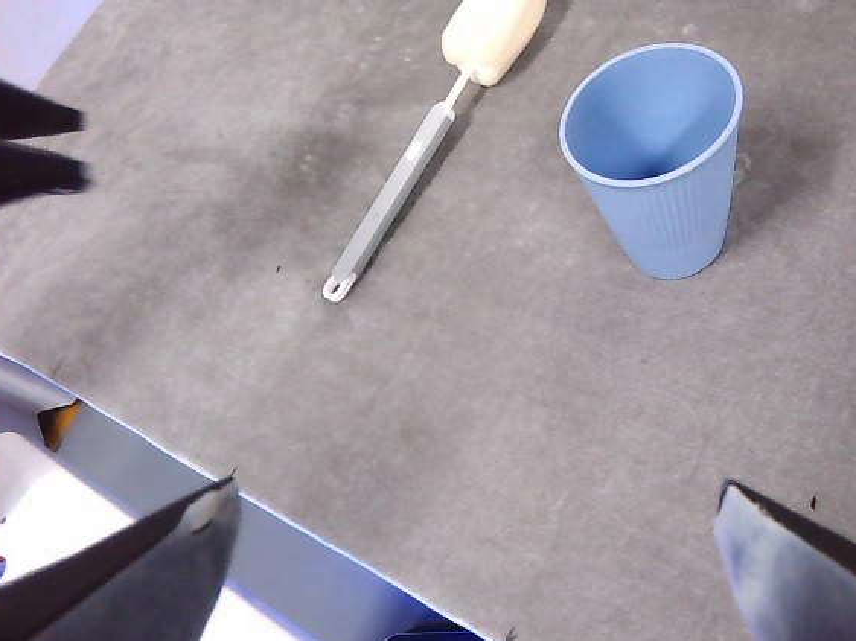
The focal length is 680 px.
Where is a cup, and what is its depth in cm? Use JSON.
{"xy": [654, 153], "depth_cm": 38.4}
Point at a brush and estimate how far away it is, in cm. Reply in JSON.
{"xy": [404, 174], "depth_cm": 49.3}
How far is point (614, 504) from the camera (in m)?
0.36
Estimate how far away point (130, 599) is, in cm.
7.9
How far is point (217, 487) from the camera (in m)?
0.10
